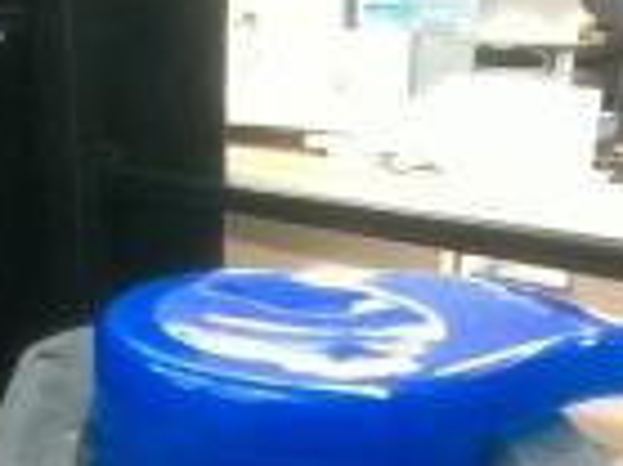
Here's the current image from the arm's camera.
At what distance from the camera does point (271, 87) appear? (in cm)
217.2cm.
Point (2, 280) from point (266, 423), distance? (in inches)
58.7in.
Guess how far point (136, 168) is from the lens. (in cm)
145.8cm.
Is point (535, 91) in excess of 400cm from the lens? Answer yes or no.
No.
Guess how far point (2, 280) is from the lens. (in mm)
1488mm.
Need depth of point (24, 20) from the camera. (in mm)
1423mm.
